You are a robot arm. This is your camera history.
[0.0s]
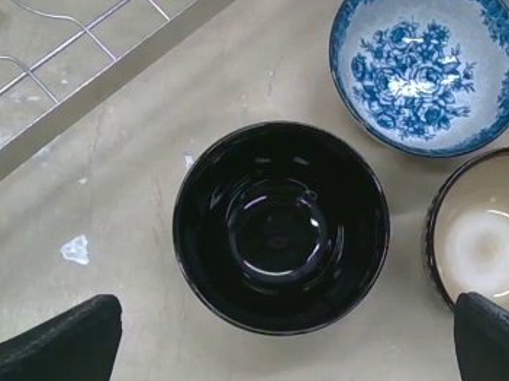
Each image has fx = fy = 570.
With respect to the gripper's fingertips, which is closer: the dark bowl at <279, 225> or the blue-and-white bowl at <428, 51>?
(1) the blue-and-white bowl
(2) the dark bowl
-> 2
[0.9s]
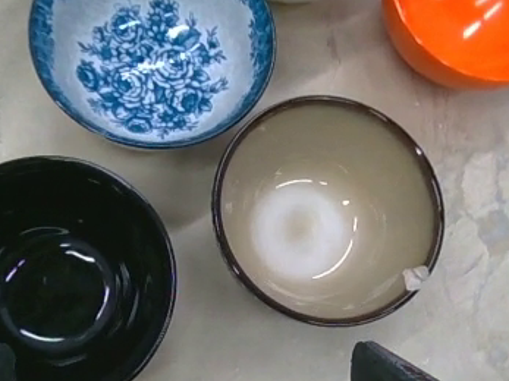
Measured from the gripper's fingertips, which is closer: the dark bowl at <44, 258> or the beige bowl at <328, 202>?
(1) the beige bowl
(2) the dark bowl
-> 2
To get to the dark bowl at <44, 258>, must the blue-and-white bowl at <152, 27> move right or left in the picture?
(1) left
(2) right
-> 1
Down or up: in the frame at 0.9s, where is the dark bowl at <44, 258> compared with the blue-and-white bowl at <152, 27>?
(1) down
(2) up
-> 1
